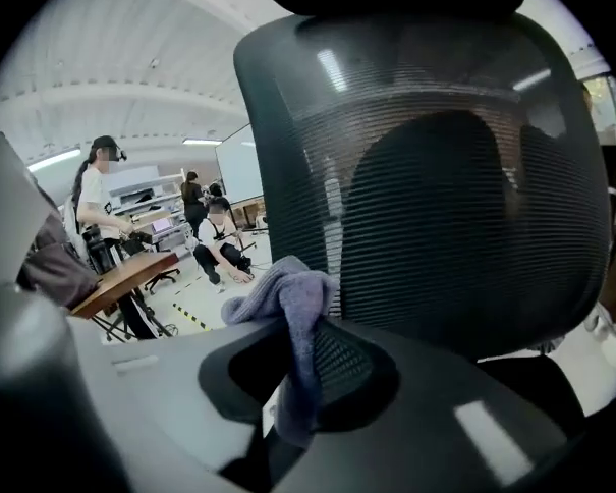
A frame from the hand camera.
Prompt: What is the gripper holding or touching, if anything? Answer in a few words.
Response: a greyish-purple cloth

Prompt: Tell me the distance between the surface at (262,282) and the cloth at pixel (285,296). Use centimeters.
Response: My estimate is 1.8cm.

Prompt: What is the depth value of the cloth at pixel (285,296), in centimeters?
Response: Roughly 9.6cm.

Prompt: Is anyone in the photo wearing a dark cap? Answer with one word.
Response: Yes

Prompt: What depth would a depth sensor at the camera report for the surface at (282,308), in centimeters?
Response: The camera is 9.8cm from the surface at (282,308).

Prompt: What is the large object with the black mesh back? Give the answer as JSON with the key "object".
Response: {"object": "office chair"}

